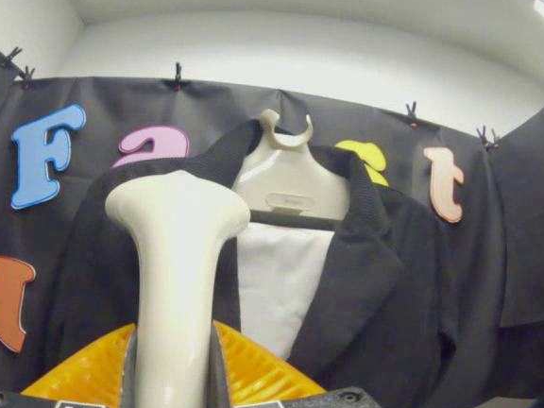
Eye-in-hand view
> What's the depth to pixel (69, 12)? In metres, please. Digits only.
1.294
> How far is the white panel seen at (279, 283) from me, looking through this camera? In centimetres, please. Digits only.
24.5
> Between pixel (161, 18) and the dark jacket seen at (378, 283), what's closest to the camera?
dark jacket seen at (378, 283)
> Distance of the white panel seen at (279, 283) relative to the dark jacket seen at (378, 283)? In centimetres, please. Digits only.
9.0
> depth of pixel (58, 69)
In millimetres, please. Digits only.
1345
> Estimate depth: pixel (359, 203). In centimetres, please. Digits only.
29.2
